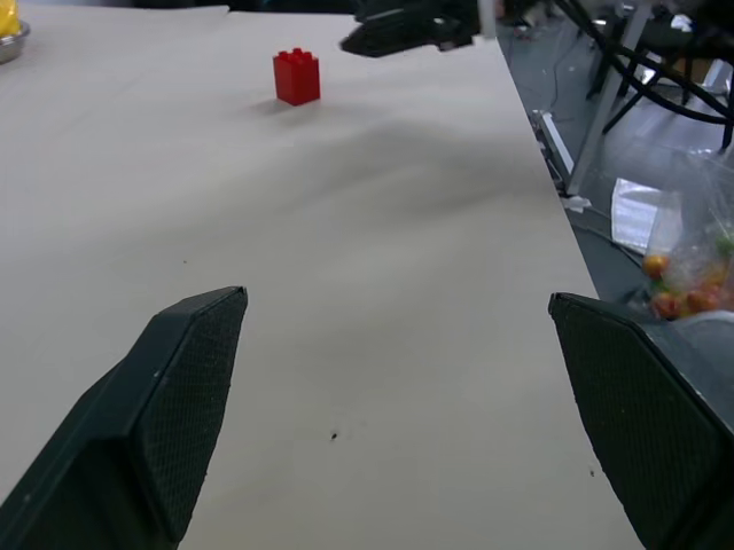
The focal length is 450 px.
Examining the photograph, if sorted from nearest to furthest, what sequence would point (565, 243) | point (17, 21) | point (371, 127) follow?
point (565, 243) → point (371, 127) → point (17, 21)

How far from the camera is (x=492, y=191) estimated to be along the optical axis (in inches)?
12.39

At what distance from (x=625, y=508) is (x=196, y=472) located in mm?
71

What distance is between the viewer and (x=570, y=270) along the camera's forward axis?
24.9cm

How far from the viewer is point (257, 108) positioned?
1.428 ft

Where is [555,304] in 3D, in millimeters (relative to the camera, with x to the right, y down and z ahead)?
(44, 6, 105)

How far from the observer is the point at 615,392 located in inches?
3.02

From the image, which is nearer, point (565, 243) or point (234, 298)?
point (234, 298)

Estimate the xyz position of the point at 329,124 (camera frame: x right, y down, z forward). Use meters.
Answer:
(-0.033, -0.136, 0.401)

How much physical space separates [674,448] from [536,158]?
0.322 metres

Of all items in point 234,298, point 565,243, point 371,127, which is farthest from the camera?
point 371,127

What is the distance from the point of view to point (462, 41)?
33.7cm

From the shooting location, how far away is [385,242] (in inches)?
10.60

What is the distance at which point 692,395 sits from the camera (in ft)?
0.202

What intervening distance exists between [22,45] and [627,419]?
733mm

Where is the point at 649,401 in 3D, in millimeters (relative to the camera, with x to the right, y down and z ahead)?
(43, 19, 68)

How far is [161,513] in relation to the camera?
63mm

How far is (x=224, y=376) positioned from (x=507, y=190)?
0.273 m

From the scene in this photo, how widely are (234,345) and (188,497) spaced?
0.033 m

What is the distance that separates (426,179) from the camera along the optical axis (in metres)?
0.326

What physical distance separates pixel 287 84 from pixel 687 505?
445 mm

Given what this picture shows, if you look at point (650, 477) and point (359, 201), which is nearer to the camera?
point (650, 477)

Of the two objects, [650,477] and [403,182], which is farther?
[403,182]
